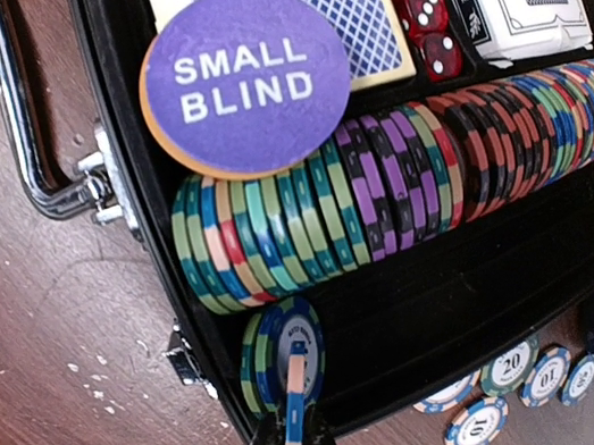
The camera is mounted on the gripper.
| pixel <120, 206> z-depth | 9.0 cm |
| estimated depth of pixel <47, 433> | 12.6 cm |
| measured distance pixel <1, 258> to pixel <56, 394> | 5.9 cm |
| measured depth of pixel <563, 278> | 13.5 cm |
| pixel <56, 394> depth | 12.5 cm |
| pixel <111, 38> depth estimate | 7.5 cm |
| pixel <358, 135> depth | 9.3 cm |
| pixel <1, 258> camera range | 11.1 cm |
